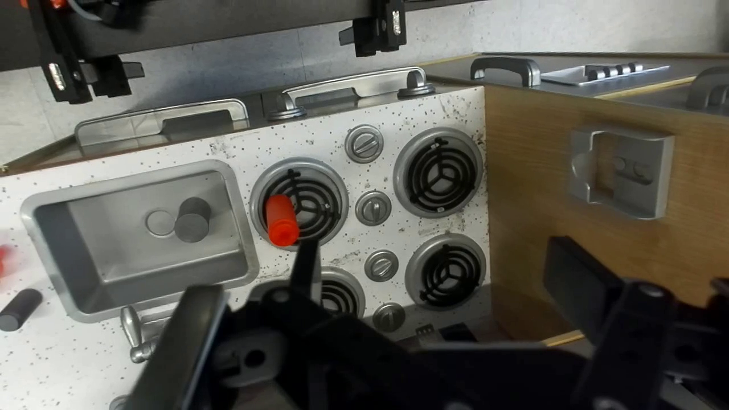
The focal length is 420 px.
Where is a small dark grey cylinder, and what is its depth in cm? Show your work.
Pixel: (193, 217)
Edges: (178, 217), (208, 223)
Apparent span = √((208 - 178)² + (223 - 217)²) = 31 px
Physical span ≈ 3.8 cm
Distance = focal length × physical span / apparent span = 420 × 3.8 / 31 = 51.5 cm
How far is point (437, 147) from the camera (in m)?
0.57
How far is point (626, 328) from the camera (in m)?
0.09
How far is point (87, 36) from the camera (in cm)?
32.8
